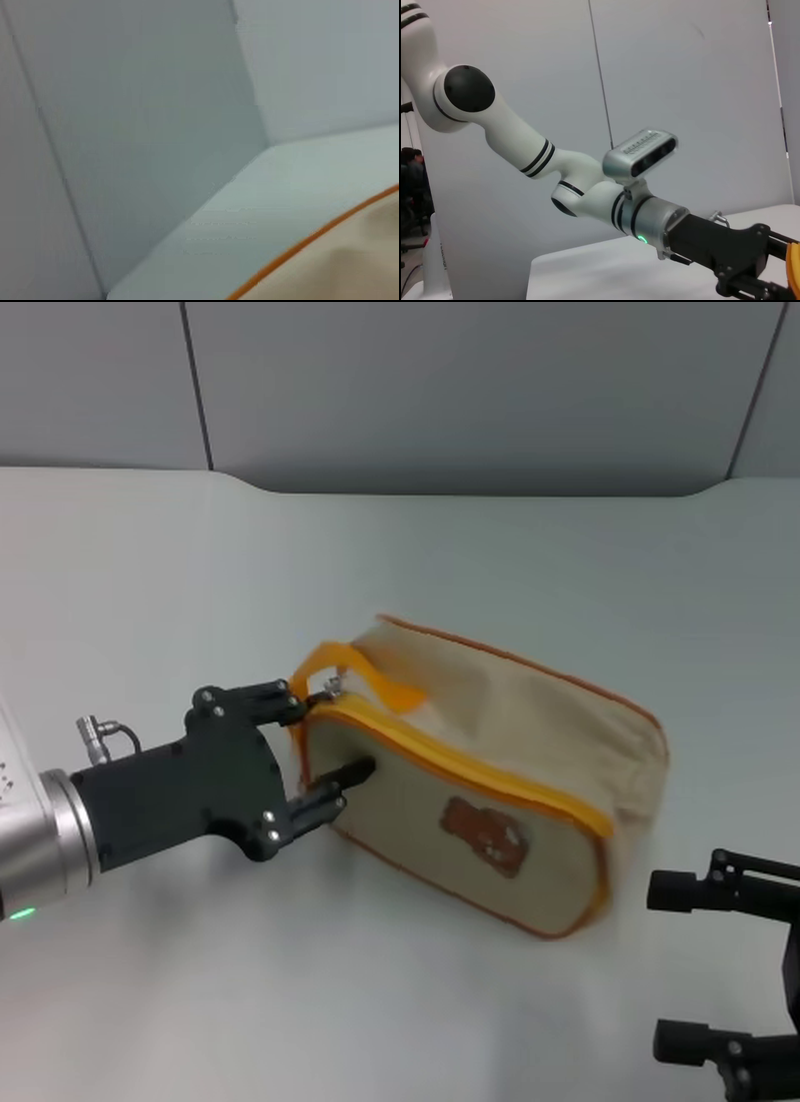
What's the camera's distance to the spot at pixel <122, 95>, in m? No need to be exact. Answer: 0.63
Which is at a greater distance from the camera, the spot at pixel <323, 95> or the spot at pixel <309, 194>? Answer: spot at pixel <323, 95>
Which of these is closer to the viewer: the spot at pixel <185, 280> or the spot at pixel <173, 119>? Answer: spot at pixel <185, 280>
Find the depth of the spot at pixel <137, 270>. Report lengths in m. No need to be exact. Answer: 0.60
Q: distance between the spot at pixel <137, 270> and the spot at pixel <185, 280>, in m? No need to be exact. Answer: 0.07
how far away is the spot at pixel <173, 119> from the spot at pixel <57, 135>
Report lengths in m. No need to be exact. Answer: 0.17
Tell me how far into the scene the spot at pixel <57, 135> sits, measured from the camera. Report lengths in m. No need to be exact. Answer: 0.55
